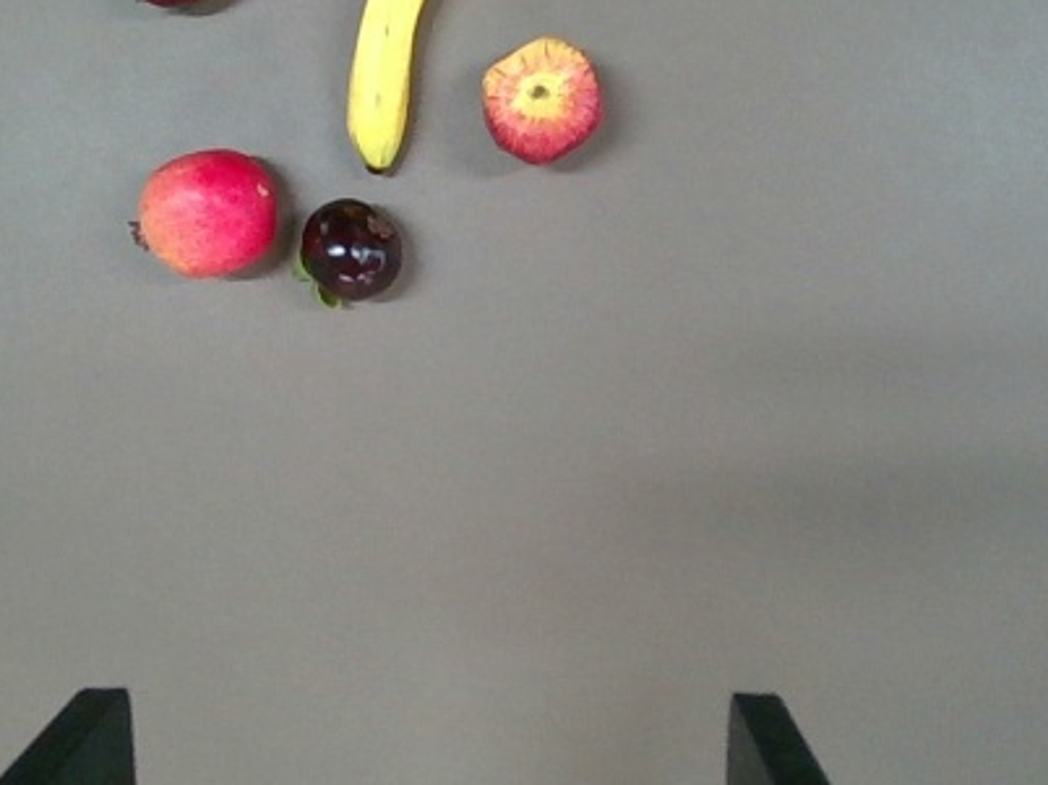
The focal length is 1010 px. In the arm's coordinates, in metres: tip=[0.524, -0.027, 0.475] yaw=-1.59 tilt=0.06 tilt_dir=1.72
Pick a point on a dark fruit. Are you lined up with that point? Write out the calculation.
Dark fruit: pixel (348, 241)
Where the gripper would land: (525, 385)
Error right in the picture ≈ -0.100 m
Error up in the picture ≈ 0.092 m
Picture right, in the arm's axes = (cos(yaw), sin(yaw)) = (cos(-1.59), sin(-1.59)) = (-0.019, -1.000)
Picture up, in the arm's axes = (-sin(yaw), cos(yaw)) = (1.000, -0.019)
Move = error right * picture right + error up * picture up = -0.100 * (-0.019, -1.000) + 0.092 * (1.000, -0.019) = (0.094, 0.098) m
Goal = tip + move = (0.524, -0.027) + (0.094, 0.098) = (0.618, 0.071) m
Distance to move = sqrt(0.094^2 + 0.098^2) = 0.136 m
Lined up (within 0.02 m)? 0.136 >= 0.02, so no
